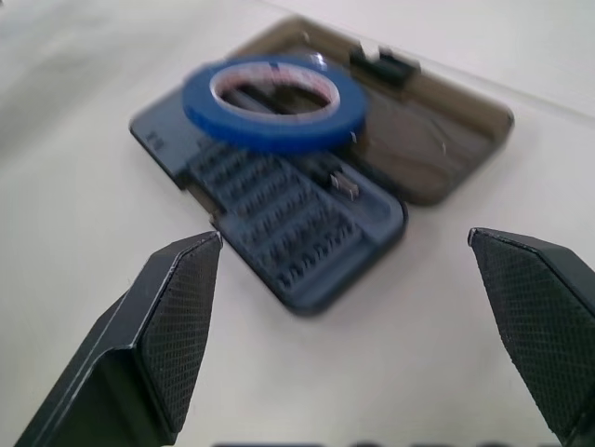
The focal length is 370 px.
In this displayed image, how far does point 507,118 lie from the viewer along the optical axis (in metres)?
0.220

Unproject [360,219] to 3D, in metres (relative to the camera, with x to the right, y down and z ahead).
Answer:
(0.035, -0.002, 0.189)

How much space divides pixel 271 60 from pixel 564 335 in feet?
0.823

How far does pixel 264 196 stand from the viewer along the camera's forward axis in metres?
0.210

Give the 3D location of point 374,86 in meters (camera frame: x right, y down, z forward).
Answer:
(0.058, -0.097, 0.260)

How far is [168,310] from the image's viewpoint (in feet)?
0.219

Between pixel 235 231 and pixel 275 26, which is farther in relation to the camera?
pixel 275 26

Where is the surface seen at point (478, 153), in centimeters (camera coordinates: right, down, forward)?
(10.7, -4.0, 20.9)

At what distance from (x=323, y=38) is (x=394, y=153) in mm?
142

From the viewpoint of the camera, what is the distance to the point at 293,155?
0.720 feet

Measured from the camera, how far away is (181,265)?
7.4 centimetres

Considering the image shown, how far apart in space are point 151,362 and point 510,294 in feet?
0.254

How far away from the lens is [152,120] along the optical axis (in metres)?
0.266

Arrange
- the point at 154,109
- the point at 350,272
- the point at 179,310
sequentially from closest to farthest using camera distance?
the point at 179,310 → the point at 350,272 → the point at 154,109

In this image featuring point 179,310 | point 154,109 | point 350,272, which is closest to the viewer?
point 179,310

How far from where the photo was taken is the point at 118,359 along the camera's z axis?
0.057 meters

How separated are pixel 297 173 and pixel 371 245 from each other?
0.207ft

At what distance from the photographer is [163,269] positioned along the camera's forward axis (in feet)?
0.234

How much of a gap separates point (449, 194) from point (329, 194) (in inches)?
2.65

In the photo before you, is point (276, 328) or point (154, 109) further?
point (154, 109)

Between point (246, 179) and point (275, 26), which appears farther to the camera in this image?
point (275, 26)

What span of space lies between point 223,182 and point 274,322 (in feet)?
0.293

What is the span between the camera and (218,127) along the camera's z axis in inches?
8.48
